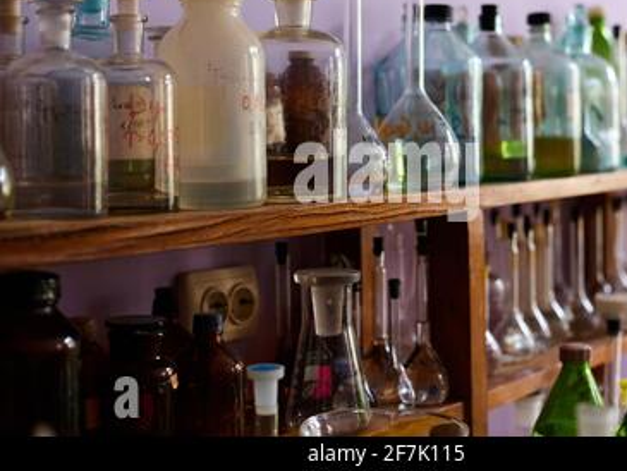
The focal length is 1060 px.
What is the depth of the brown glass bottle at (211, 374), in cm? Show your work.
Opposite edges: (211, 311), (211, 435)
Actual size ≈ 12.2 cm
Size in pixels = 435 - 311 = 124 px
Depth = focal length × actual size / size in pixels = 1060 × 12.2 / 124 = 104.3 cm
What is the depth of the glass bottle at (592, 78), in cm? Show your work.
Opposite edges: (581, 4), (606, 171)
Actual size ≈ 27.3 cm
Size in pixels = √((606 - 581)² + (171 - 4)²) = 169 px
Depth = focal length × actual size / size in pixels = 1060 × 27.3 / 169 = 171.2 cm
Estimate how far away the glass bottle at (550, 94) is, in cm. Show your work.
Opposite edges: (548, 11), (560, 176)
Actual size ≈ 24.9 cm
Size in pixels = √((560 - 548)² + (176 - 11)²) = 165 px
Depth = focal length × actual size / size in pixels = 1060 × 24.9 / 165 = 160.0 cm
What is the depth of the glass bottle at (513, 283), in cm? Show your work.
Opposite edges: (508, 221), (528, 354)
Actual size ≈ 20.9 cm
Size in pixels = √((528 - 508)² + (354 - 221)²) = 134 px
Depth = focal length × actual size / size in pixels = 1060 × 20.9 / 134 = 165.3 cm
